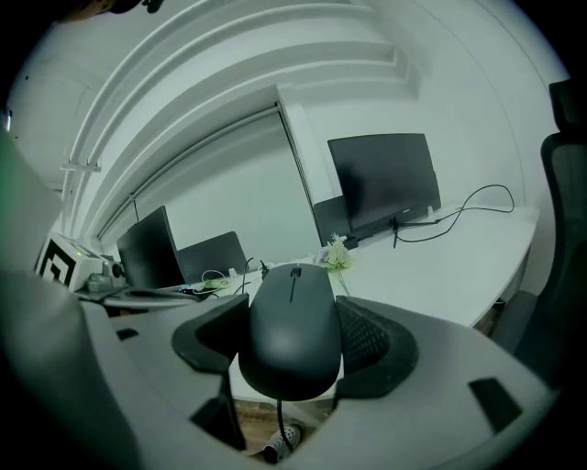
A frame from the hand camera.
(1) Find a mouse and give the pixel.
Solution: column 292, row 345
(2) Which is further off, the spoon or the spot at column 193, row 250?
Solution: not in frame
